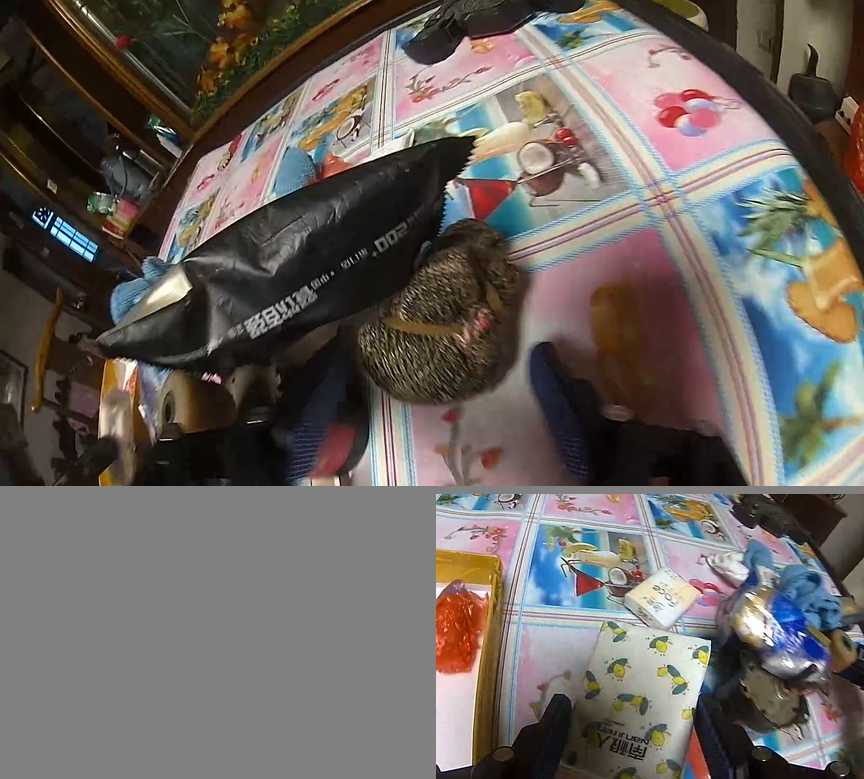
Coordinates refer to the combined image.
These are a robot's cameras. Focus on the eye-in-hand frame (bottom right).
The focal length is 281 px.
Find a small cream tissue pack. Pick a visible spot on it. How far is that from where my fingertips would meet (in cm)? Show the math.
Where the fingertips would meet: at (632, 701), depth ~ 13.1 cm
Small cream tissue pack: at (662, 601), depth ~ 25.0 cm
Ahead = object depth - fingertip depth = 25.0 - 13.1 = 11.9 cm
Right of the fingertips ~ 2.7 cm
Down from the fingertips ~ -5.8 cm
Straight-line distance = sqrt(ahead**2 + right**2 + down**2) = sqrt(11.9**2 + 2.7**2 + (-5.8)**2) = 13.5 cm
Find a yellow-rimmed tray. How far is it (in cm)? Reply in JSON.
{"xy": [489, 620], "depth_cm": 16.4}
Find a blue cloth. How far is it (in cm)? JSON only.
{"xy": [803, 583], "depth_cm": 19.1}
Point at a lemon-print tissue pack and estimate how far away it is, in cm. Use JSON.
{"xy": [644, 702], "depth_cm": 11.3}
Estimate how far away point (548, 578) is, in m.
0.255
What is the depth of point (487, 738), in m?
0.144
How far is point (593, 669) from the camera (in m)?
0.123
